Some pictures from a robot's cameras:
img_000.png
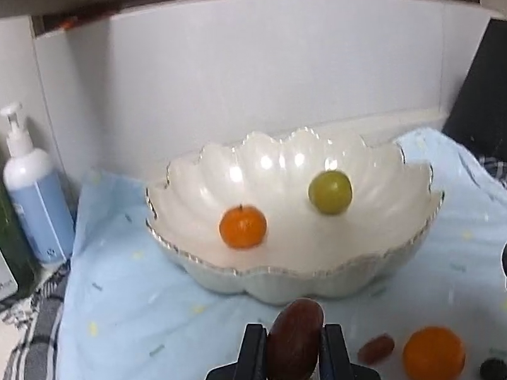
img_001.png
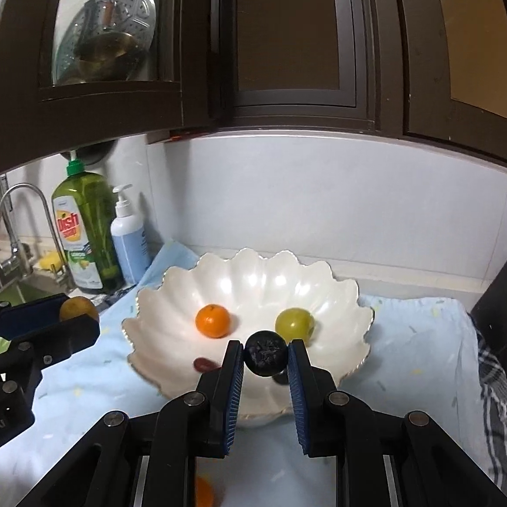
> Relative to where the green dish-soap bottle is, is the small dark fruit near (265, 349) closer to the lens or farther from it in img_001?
closer
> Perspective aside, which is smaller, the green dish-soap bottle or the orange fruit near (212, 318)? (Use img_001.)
the orange fruit
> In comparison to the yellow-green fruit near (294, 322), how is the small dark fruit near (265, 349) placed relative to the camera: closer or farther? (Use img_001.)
closer
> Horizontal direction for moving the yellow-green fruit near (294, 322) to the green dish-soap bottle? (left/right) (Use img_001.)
left
